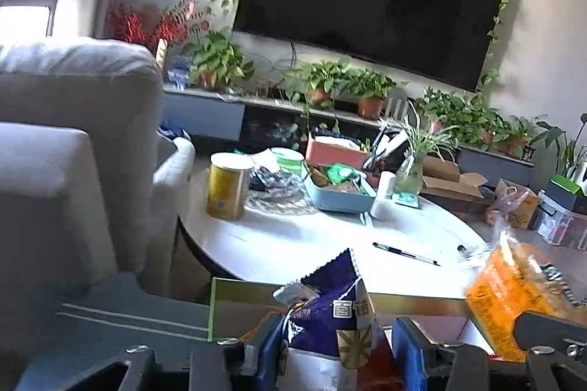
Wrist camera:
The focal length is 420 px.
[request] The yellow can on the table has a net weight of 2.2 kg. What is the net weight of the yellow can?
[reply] The yellow can has a net weight of 2.2 kg.
[request] In the real world, how long is the yellow can located at <229, 186>? A rough figure will do.
[reply] 13 centimetres
[request] Before I pick it up, is the yellow can located at <229, 186> wider than 4.9 centimetres? Return a boolean.
[reply] True
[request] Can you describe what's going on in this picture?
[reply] A robot gripper is holding a small dark purple package above an open box in a living room. Behind it is a white table with a can, a basket of odds and ends and a pen, with a grey sofa to the left. Along the back wall, potted plants line a low cabinet beneath a large dark screen.
[request] Find the real distance, not the image one, between the purple bag located at <336, 328> and the yellow can located at <229, 186>. A rough figure will do.
[reply] 68 centimetres
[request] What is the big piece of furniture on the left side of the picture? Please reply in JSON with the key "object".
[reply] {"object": "grey sofa"}
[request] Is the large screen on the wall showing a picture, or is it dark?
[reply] It's dark.
